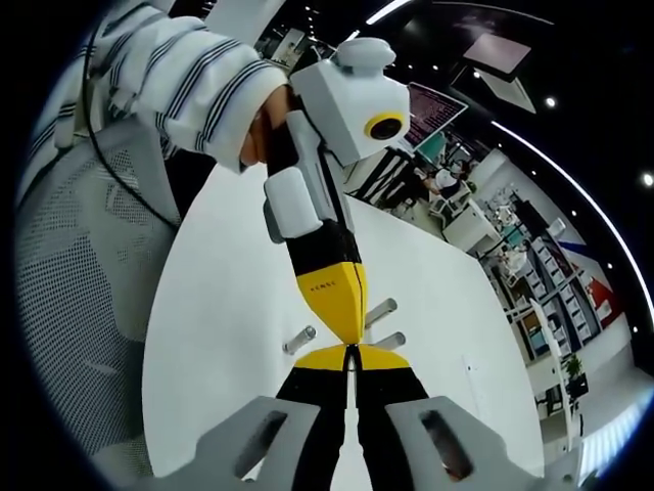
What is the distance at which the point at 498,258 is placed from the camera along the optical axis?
3.163 m

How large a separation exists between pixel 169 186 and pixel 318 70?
0.817 feet

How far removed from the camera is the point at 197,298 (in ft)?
0.681

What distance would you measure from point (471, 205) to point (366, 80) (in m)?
3.543

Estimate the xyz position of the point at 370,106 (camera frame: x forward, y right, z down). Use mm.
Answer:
(107, 17, -85)

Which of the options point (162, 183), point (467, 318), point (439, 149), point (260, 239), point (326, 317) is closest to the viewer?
point (326, 317)

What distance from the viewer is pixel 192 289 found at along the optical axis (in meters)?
0.209

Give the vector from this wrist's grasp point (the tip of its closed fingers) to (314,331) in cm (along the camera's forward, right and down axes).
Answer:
(7.4, -3.0, 1.8)

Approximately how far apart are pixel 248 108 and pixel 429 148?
1.802m

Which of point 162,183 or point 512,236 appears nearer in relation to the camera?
point 162,183

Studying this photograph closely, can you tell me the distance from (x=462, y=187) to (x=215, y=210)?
10.701 feet

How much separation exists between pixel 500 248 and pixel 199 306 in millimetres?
4180

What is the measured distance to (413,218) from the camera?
2.908 m

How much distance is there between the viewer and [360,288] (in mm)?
109

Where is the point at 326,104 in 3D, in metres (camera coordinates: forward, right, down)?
(0.099, -0.008, -0.080)

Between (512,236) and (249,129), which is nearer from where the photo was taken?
(249,129)

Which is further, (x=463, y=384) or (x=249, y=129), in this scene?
(x=463, y=384)

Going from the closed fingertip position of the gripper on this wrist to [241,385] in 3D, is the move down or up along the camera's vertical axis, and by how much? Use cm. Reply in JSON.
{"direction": "down", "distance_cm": 7.8}

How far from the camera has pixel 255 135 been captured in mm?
125

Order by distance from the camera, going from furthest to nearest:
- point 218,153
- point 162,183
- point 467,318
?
point 467,318 → point 162,183 → point 218,153

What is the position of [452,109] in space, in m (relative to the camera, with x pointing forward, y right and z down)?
(0.472, 0.325, -0.411)

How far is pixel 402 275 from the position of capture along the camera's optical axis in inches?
18.37

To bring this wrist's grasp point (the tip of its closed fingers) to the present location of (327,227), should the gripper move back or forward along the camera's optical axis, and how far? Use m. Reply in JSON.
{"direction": "back", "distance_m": 0.023}

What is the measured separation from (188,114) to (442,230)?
3.714 meters

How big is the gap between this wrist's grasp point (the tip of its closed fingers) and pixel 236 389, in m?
0.145

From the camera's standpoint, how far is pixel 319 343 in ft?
0.858

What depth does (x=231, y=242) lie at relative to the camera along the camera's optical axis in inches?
11.14
